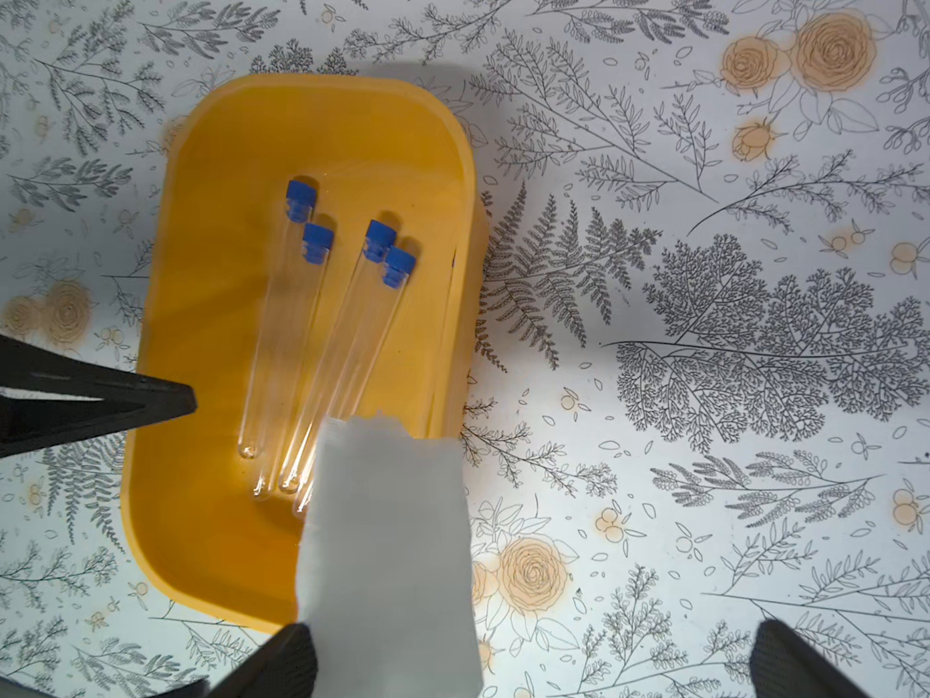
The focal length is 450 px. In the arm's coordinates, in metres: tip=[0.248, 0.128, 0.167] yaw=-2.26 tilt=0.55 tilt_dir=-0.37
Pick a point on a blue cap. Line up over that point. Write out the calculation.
Blue cap: at (398, 261)
Where the gripper would land: (582, 505)
Gap right in the image: about -0.104 m
Gap up in the image: about 0.129 m
Image right, in the arm's axes = (cos(yaw), sin(yaw)) = (cos(-2.26), sin(-2.26)) = (-0.636, -0.772)
Image up, in the arm's axes = (-sin(yaw), cos(yaw)) = (0.772, -0.636)
Move = gap right * image right + gap up * image up = -0.104 * (-0.636, -0.772) + 0.129 * (0.772, -0.636) = (0.166, -0.002) m
Goal = tip + move = (0.248, 0.128) + (0.166, -0.002) = (0.414, 0.126) m
Distance to move = sqrt(0.166^2 + (-0.002)^2) = 0.166 m
Already lined up (within 0.02 m)? 0.166 >= 0.02, so no
